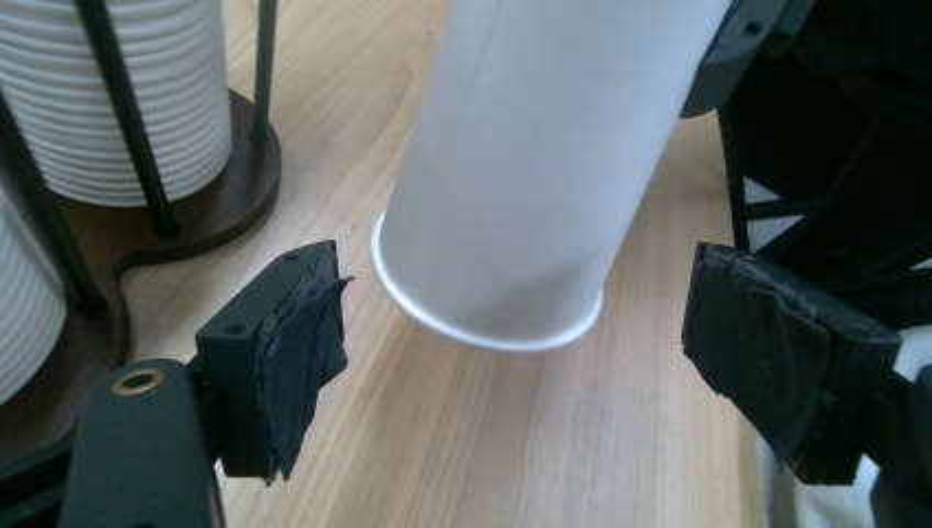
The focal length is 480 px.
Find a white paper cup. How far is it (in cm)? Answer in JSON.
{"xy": [561, 82], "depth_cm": 9.2}
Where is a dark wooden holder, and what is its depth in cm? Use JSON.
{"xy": [121, 245], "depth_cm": 17.4}
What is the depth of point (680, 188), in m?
0.342
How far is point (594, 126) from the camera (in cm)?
9.7
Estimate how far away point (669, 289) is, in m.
0.278
